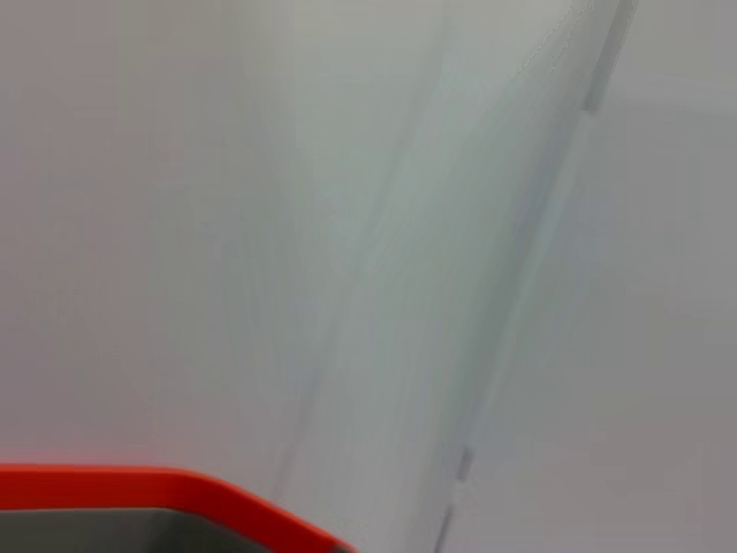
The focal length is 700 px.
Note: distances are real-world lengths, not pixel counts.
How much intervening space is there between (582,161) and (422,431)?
1.327 ft

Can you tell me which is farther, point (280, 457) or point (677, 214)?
point (677, 214)

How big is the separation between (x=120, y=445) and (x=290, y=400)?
0.508ft

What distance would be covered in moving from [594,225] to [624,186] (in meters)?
0.059

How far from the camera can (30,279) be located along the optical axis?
1.186 ft

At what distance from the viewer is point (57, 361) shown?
0.386 meters

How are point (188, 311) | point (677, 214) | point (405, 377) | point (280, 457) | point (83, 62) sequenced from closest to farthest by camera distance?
point (83, 62)
point (188, 311)
point (280, 457)
point (405, 377)
point (677, 214)

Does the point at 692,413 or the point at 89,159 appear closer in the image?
the point at 89,159

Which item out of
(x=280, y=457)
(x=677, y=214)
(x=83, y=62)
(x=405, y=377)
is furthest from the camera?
(x=677, y=214)

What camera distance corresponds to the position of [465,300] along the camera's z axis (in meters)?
0.772

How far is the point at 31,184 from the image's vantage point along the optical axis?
1.133 feet

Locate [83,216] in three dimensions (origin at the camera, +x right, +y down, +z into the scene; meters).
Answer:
(-0.146, -0.034, 0.373)

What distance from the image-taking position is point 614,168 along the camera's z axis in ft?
2.890

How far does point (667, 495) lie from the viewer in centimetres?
79.2

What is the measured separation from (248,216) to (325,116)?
9.4 cm

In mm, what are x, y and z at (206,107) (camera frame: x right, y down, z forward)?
(-90, -101, 410)

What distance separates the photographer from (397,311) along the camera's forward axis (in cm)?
66.0

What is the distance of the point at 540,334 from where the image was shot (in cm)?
88.6

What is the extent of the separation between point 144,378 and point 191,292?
6.0 centimetres

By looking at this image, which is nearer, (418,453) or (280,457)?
(280,457)

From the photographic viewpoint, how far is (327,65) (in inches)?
18.90

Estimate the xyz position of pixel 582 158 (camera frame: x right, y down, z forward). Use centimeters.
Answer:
(28.2, -15.7, 90.1)

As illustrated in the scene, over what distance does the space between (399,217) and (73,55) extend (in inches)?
12.93
